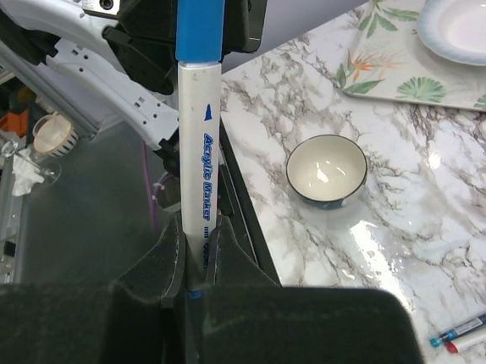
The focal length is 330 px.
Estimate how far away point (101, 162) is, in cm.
76.1
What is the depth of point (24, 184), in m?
0.802
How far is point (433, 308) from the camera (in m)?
0.405
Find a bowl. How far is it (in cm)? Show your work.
Position in the image: (327, 170)
Opposite edges: (299, 195), (353, 141)
Apparent size = sqrt((353 - 299)**2 + (195 - 141)**2) = 76 px
Actual size ~ 11.1 cm
Distance = focal length * actual size / apparent size = 330 * 11.1 / 76 = 48.2 cm
